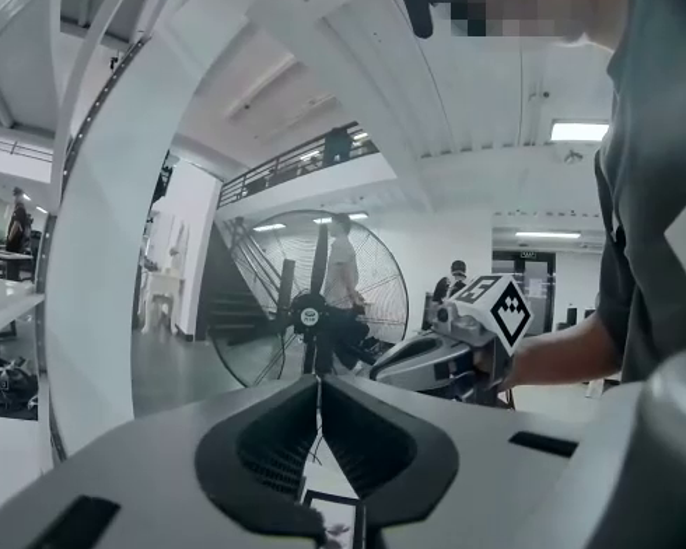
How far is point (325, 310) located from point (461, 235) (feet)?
10.6 ft
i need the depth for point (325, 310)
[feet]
2.5 ft
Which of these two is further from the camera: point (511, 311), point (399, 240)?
point (399, 240)
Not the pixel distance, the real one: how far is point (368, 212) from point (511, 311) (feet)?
12.8 ft
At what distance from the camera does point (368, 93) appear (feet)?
4.7 ft
